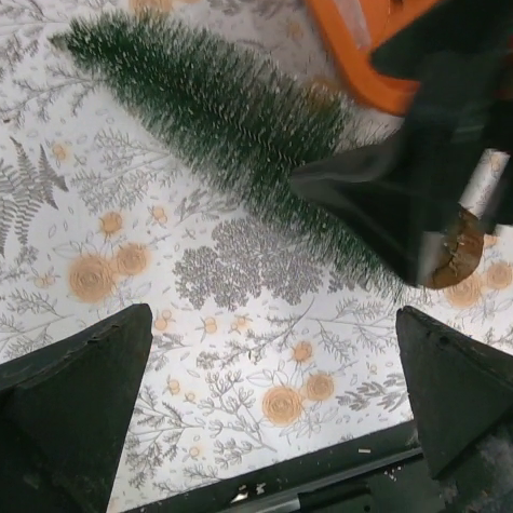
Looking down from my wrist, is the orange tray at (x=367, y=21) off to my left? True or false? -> False.
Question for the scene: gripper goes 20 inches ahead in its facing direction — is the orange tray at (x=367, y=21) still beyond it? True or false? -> False.
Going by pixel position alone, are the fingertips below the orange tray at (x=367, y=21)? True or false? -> True.
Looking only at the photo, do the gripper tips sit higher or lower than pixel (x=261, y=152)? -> Lower.
